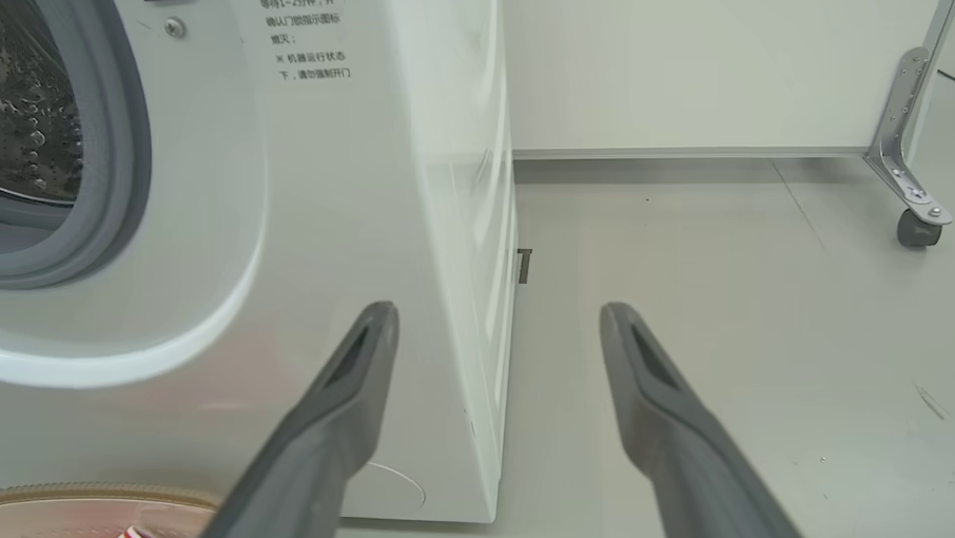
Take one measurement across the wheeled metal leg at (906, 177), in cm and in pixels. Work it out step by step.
True span ≈ 23.3 cm
Edges: (894, 79), (915, 245)
Apparent span = √((915 − 894)² + (245 − 79)²) = 167 px
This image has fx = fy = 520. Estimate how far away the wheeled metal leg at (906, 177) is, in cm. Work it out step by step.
Distance = focal length × true span ÷ apparent span = 520 × 23.3 ÷ 167 = 72.6 cm
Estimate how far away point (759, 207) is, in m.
0.813
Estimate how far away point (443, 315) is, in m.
0.273
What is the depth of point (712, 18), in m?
0.685
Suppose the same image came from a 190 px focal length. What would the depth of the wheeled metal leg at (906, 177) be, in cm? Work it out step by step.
Distance = focal length × true span ÷ apparent span = 190 × 23.3 ÷ 167 = 26.5 cm
